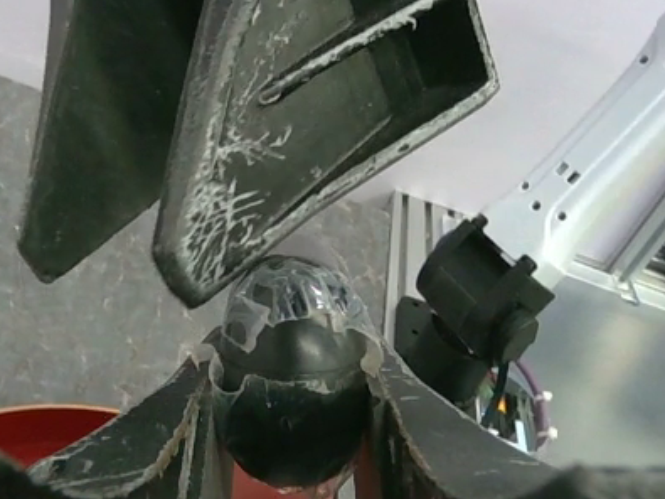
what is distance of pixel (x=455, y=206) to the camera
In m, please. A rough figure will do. 0.82 m
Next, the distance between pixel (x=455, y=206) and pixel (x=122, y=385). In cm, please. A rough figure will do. 49 cm
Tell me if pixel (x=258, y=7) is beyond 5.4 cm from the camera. yes
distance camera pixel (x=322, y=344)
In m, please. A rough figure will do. 0.10 m
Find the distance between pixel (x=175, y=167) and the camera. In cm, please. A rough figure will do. 11 cm
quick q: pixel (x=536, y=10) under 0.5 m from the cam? no
